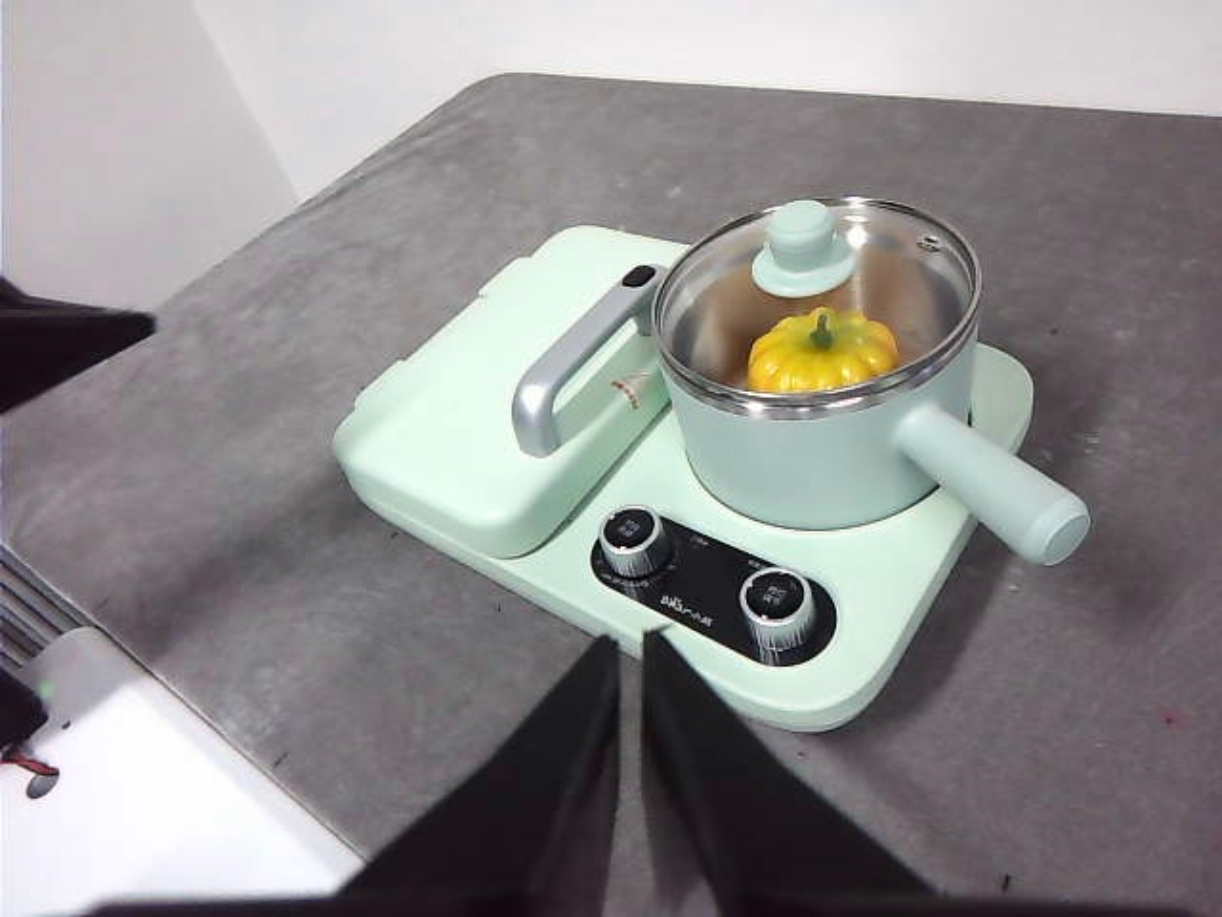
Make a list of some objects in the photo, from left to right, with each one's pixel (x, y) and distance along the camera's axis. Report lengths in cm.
1. yellow pumpkin: [825, 348]; 44.6 cm
2. glass pot lid: [900, 266]; 43.5 cm

